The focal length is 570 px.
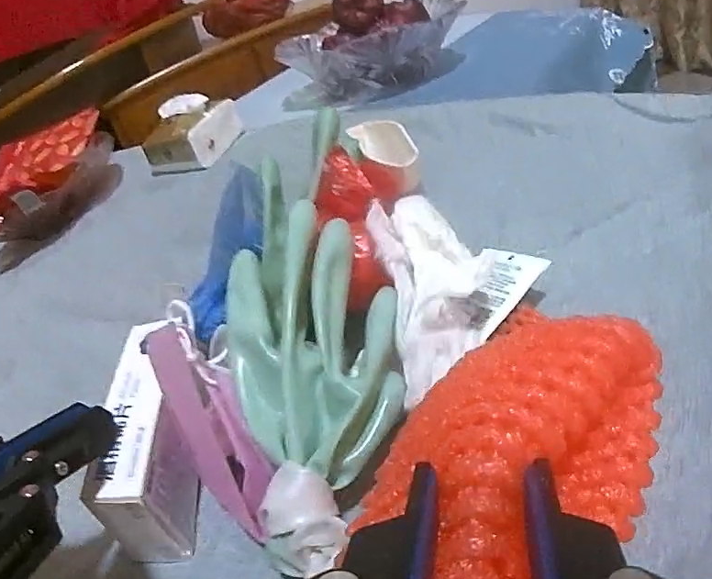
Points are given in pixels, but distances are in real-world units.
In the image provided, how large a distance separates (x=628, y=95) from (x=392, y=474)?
0.413m

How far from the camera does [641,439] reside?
0.134 meters

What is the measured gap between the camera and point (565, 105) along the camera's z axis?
43.8 cm

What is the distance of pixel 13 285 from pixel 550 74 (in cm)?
71.2

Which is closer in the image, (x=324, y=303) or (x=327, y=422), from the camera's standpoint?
(x=327, y=422)

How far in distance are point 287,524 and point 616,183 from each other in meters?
0.297

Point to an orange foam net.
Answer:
(536, 406)

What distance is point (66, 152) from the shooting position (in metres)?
0.708

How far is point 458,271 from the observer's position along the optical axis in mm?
240

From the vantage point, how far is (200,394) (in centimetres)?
21.4

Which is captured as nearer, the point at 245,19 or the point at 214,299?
the point at 214,299

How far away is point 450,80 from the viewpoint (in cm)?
66.7

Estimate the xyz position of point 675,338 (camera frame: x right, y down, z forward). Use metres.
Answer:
(0.143, 0.021, 0.225)

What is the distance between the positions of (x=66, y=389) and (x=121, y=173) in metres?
0.525

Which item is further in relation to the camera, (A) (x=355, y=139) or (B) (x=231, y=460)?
(A) (x=355, y=139)

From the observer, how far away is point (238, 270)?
251 millimetres

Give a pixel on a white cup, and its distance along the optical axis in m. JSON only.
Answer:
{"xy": [389, 149], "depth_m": 0.319}

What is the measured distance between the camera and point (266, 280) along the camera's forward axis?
0.821 feet

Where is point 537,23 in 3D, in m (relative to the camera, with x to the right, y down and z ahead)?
(0.283, -0.458, 0.845)
